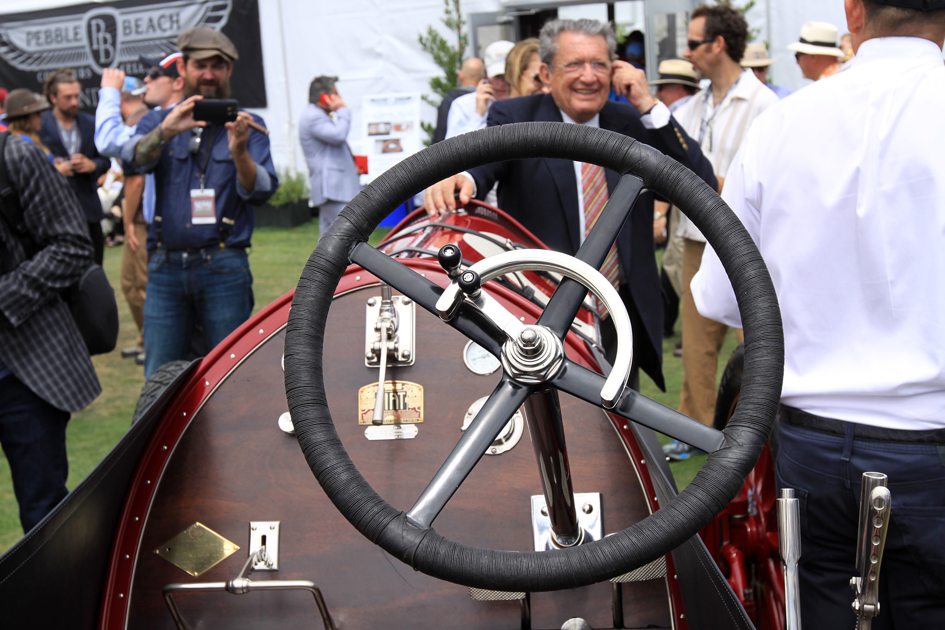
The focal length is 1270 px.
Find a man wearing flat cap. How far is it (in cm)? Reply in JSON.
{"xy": [200, 206], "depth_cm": 489.4}
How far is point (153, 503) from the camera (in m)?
2.99
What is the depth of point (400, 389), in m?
3.03
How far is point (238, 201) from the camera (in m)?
5.03
